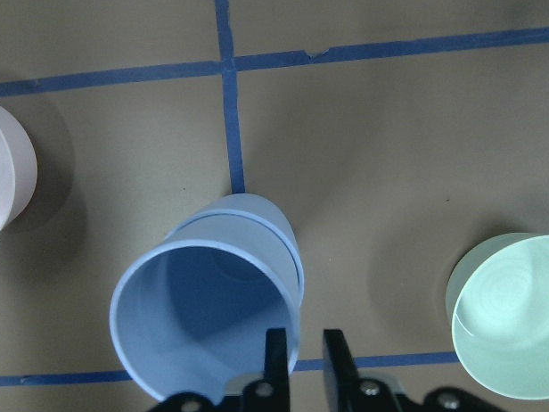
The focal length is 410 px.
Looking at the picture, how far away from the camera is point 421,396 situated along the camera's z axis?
1.116ft

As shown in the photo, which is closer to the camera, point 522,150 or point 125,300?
point 125,300

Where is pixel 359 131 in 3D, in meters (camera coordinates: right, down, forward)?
(0.061, -0.053, 0.296)

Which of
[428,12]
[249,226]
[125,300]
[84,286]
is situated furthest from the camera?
[84,286]

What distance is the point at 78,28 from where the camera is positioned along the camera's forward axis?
11.37 inches

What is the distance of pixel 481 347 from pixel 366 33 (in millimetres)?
250

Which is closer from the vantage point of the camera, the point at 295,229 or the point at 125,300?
the point at 125,300

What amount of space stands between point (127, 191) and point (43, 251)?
0.09m

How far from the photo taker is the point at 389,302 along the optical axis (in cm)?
32.4

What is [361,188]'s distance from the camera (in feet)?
1.00

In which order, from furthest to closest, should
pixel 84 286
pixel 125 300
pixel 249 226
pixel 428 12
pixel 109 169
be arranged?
pixel 84 286
pixel 109 169
pixel 428 12
pixel 249 226
pixel 125 300

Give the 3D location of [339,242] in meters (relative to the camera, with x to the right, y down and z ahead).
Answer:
(0.049, 0.027, 0.315)

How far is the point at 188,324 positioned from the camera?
0.21 metres

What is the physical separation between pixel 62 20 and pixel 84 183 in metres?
0.12

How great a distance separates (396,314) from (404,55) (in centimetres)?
19.3

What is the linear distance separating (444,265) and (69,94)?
0.30 m

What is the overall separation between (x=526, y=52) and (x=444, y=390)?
0.26 meters

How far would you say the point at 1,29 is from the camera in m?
0.29

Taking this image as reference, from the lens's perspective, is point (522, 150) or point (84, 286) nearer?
point (522, 150)

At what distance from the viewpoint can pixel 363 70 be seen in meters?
0.29

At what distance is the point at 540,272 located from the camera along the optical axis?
0.31 meters

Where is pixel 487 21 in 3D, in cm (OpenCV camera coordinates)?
(14.3, -12.4, 27.8)

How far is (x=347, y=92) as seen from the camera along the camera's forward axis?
0.955 feet
